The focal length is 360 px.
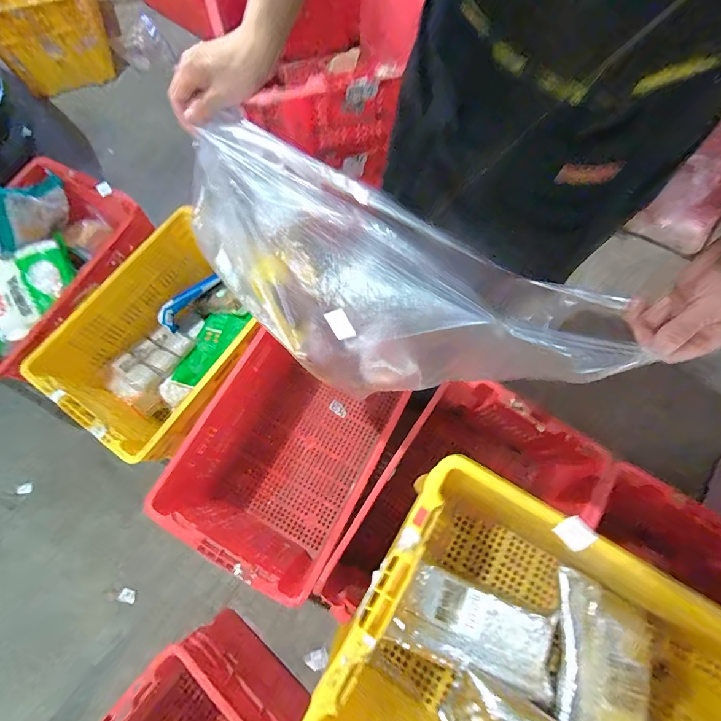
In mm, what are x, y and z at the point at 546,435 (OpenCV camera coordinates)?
(430, 174, 838)

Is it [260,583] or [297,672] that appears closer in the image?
[260,583]

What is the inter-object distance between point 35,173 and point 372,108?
1020mm

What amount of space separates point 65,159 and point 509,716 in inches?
76.47

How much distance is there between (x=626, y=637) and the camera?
2.059 feet

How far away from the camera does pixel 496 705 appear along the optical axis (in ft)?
1.801

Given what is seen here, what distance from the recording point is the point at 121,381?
39.70 inches

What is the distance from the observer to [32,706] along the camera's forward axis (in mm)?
902

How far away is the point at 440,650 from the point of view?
2.027 ft

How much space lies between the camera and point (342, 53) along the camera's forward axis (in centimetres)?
107.4

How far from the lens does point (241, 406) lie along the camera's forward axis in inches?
39.94

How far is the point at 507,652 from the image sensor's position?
1.998 ft

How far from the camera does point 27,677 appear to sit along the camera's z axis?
3.043 ft

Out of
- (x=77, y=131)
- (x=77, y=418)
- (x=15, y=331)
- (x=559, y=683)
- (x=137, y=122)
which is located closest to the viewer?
(x=559, y=683)

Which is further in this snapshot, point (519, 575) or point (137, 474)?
point (137, 474)

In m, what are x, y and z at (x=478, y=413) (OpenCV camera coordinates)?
(0.319, 0.144, 0.983)

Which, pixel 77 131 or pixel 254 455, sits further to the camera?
pixel 77 131

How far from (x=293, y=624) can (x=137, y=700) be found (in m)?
0.380

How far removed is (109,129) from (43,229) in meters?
0.614

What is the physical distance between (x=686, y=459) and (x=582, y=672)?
0.844 meters

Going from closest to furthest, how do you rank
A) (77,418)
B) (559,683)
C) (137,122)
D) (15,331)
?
(559,683) < (77,418) < (15,331) < (137,122)

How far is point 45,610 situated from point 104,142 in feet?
5.188

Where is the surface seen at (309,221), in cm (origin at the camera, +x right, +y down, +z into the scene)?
(-5.9, -16.0, 41.8)
